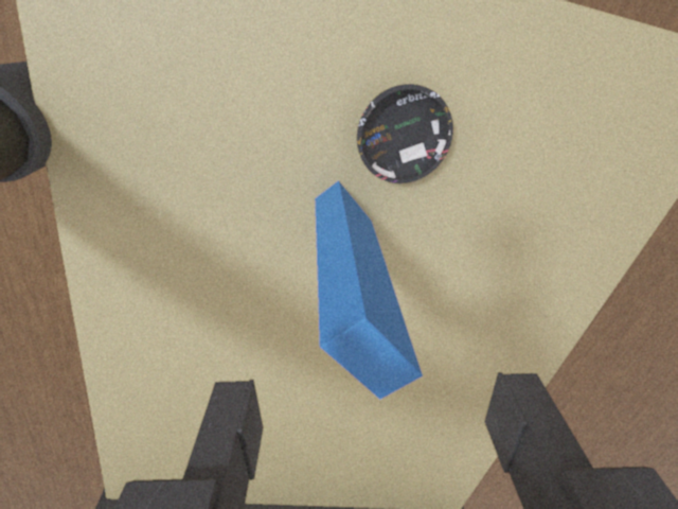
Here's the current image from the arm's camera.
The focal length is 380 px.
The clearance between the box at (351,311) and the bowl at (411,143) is 3.0 centimetres.
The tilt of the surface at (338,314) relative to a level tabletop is 90°.
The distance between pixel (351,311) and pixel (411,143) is 21.2 centimetres.
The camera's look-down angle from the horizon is 59°.
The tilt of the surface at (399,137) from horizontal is 0°.
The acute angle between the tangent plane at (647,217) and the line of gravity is 90°.
